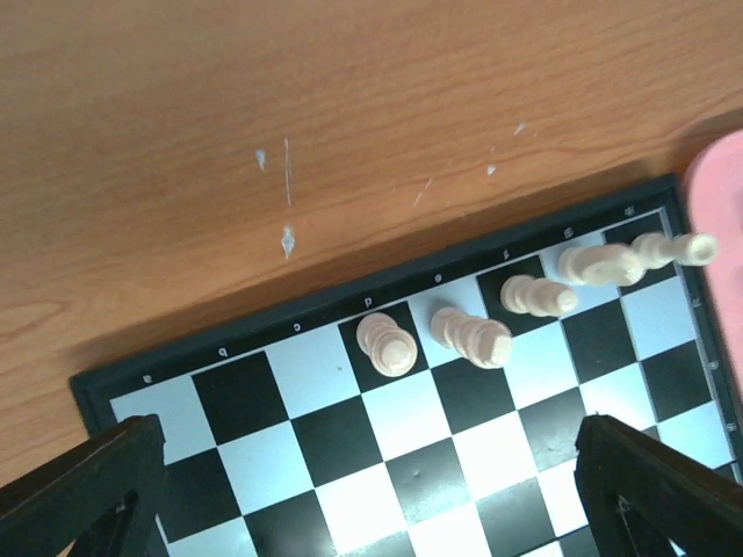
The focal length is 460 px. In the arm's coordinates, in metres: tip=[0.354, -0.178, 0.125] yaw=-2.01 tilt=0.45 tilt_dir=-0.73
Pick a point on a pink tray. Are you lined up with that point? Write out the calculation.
Pink tray: pixel (713, 180)
Spot straight below the gripper: (338, 361)
Gap right in the image ≈ 0.188 m
Gap up in the image ≈ 0.084 m
Image right, in the arm's axes = (cos(yaw), sin(yaw)) = (cos(-2.01), sin(-2.01)) = (-0.425, -0.905)
Image up, in the arm's axes = (-sin(yaw), cos(yaw)) = (0.905, -0.425)
Move = gap right * image right + gap up * image up = 0.188 * (-0.425, -0.905) + 0.084 * (0.905, -0.425) = (-0.004, -0.206) m
New position = tip + move = (0.354, -0.178) + (-0.004, -0.206) = (0.350, -0.384) m
Length of the move = sqrt((-0.004)^2 + (-0.206)^2) = 0.206 m
Lined up (within 0.02 m)? 0.206 >= 0.02, so no
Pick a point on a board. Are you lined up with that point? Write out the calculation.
Board: pixel (303, 453)
Spot straight below the gripper: (338, 361)
Gap right in the image ≈ -0.015 m
Gap up in the image ≈ -0.039 m
Image right, in the arm's axes = (cos(yaw), sin(yaw)) = (cos(-2.01), sin(-2.01)) = (-0.425, -0.905)
Image up, in the arm's axes = (-sin(yaw), cos(yaw)) = (0.905, -0.425)
Move = gap right * image right + gap up * image up = -0.015 * (-0.425, -0.905) + (-0.039) * (0.905, -0.425) = (-0.029, 0.030) m
New position = tip + move = (0.354, -0.178) + (-0.029, 0.030) = (0.325, -0.148) m
Length of the move = sqrt((-0.029)^2 + 0.030^2) = 0.042 m
Lined up (within 0.02 m)? 0.042 >= 0.02, so no
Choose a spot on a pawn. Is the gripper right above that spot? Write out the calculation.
Pawn: pixel (525, 295)
Spot straight below the gripper: (338, 361)
Gap right in the image ≈ 0.072 m
Gap up in the image ≈ 0.028 m
Image right, in the arm's axes = (cos(yaw), sin(yaw)) = (cos(-2.01), sin(-2.01)) = (-0.425, -0.905)
Image up, in the arm's axes = (-sin(yaw), cos(yaw)) = (0.905, -0.425)
Move = gap right * image right + gap up * image up = 0.072 * (-0.425, -0.905) + 0.028 * (0.905, -0.425) = (-0.005, -0.077) m
New position = tip + move = (0.354, -0.178) + (-0.005, -0.077) = (0.349, -0.255) m
Length of the move = sqrt((-0.005)^2 + (-0.077)^2) = 0.077 m
Lined up (within 0.02 m)? 0.077 >= 0.02, so no
